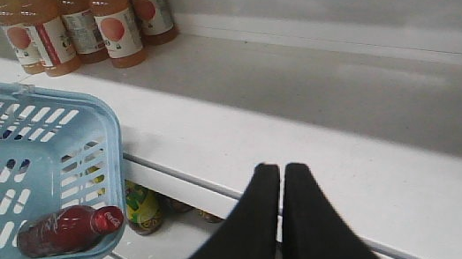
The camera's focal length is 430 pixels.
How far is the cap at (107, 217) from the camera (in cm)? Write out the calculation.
True size ≈ 2.5 cm
Edge pixels: (107, 206), (107, 233)
Apparent size = 233 - 206 = 27 px
Distance from the camera = focal length * true size / apparent size = 430 * 2.5 / 27 = 39.8 cm
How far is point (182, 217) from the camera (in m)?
0.859
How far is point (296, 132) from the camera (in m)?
0.545
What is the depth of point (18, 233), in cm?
46.8
